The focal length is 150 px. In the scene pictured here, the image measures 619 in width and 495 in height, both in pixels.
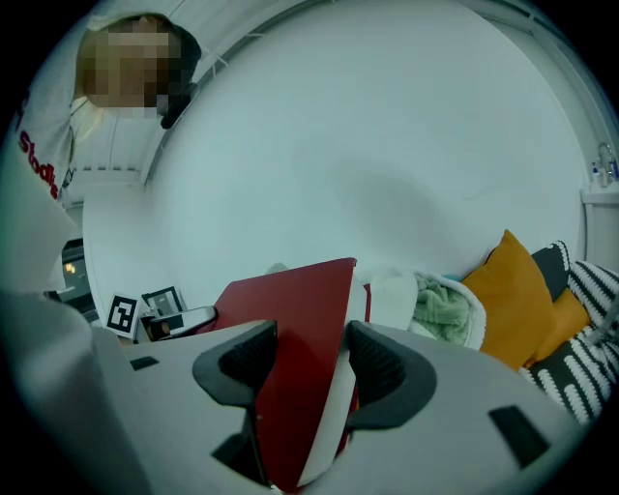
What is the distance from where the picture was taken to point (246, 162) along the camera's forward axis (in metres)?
0.650

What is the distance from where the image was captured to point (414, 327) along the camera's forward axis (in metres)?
0.317

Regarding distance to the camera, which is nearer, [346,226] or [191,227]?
[346,226]

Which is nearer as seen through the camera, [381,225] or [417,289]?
[417,289]

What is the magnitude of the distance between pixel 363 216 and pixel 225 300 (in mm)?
465

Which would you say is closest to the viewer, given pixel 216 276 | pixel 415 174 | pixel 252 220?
pixel 415 174

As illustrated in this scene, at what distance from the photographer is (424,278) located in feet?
1.222

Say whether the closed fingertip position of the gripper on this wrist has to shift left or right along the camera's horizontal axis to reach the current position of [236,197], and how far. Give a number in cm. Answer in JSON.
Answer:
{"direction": "left", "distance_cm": 40.3}

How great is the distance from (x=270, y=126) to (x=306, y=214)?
0.492m

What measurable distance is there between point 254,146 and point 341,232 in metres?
0.613

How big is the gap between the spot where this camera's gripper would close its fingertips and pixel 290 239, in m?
0.523

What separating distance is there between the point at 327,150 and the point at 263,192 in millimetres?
337

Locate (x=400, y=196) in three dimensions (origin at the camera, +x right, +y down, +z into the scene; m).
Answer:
(0.293, -0.178, 0.427)

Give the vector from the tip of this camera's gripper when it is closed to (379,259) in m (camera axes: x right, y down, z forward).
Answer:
(0.239, -0.020, 0.374)

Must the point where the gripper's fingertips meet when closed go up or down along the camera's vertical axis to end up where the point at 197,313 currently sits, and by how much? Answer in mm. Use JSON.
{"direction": "down", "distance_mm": 45}

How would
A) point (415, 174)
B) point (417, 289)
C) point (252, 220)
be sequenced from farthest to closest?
point (252, 220)
point (415, 174)
point (417, 289)

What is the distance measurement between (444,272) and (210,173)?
1320 millimetres

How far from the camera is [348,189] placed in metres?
0.489

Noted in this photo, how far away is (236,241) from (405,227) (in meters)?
0.798

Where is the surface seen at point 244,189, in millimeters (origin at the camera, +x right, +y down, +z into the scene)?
(-351, -308, 677)

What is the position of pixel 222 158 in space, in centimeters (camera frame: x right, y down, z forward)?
(-54.2, -55.6, 71.3)

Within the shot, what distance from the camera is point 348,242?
1.700ft

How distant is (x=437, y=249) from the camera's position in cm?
40.4

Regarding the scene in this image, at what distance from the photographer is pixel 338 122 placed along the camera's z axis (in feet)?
1.491

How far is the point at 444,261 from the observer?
1.306 feet

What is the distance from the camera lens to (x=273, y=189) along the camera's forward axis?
2.001 feet

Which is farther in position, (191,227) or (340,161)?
(191,227)
